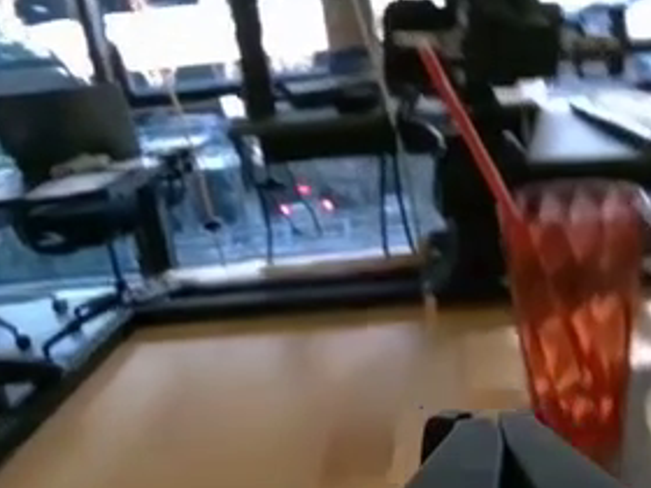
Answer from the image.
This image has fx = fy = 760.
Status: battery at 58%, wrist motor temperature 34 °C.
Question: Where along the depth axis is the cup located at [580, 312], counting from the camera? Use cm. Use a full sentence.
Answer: From the viewpoint of this photo, the cup located at [580, 312] is 42.8 cm away.

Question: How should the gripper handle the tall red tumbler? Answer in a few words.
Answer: Grip gently and keep it upright.

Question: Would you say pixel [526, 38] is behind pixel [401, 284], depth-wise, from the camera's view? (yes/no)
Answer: no

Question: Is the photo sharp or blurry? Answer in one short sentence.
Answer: The photo is blurry overall.

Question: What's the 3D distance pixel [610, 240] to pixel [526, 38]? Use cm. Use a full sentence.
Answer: The straight-line distance between pixel [610, 240] and pixel [526, 38] is 16.2 cm.

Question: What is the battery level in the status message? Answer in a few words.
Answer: 58%

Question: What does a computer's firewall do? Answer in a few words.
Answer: Filters network traffic

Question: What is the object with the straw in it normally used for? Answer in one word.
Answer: Drinking

